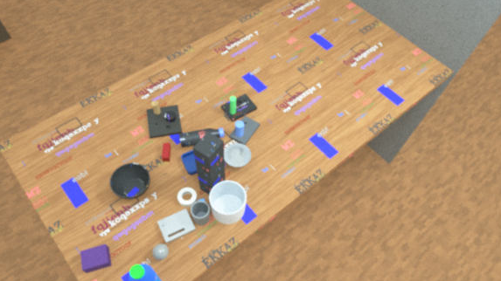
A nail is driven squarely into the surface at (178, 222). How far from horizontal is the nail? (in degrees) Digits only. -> 90
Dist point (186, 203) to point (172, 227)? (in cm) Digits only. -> 7.8
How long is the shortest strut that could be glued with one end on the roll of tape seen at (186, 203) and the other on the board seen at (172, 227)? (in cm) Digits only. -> 1.2
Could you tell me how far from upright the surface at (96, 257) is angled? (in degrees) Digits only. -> 90
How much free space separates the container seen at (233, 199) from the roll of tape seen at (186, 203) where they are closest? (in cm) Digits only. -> 4.9
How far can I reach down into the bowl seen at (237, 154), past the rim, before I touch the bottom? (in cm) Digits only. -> 3.1
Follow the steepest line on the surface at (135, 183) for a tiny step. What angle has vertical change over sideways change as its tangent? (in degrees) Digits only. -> 1
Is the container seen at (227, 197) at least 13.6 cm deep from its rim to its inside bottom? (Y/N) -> N
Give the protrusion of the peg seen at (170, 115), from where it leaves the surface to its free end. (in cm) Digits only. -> 1.6
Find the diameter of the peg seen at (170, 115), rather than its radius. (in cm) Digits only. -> 3.5
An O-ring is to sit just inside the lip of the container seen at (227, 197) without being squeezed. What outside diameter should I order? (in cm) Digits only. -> 9.5
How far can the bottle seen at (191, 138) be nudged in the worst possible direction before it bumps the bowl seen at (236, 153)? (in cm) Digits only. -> 4.6
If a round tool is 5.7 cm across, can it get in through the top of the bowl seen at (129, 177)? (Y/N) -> Y
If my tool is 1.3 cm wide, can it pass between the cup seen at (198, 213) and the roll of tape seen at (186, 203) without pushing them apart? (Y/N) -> Y
